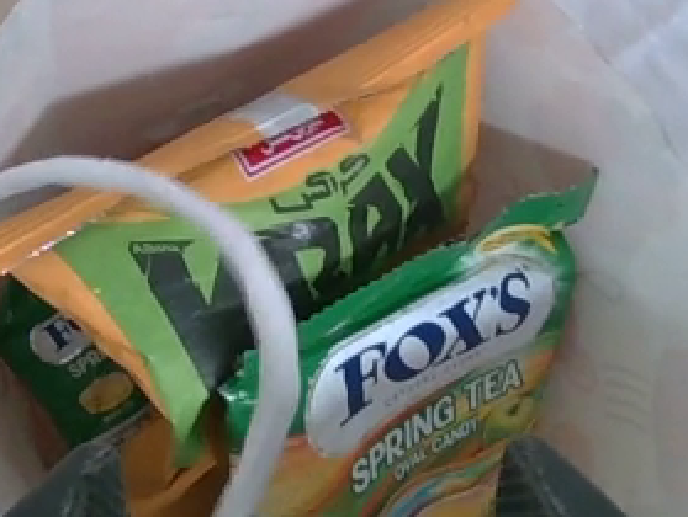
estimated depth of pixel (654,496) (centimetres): 30.7
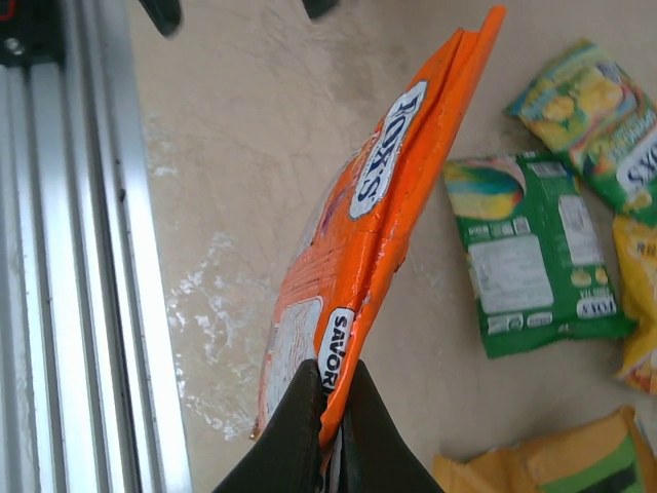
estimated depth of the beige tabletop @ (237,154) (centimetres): 35.9
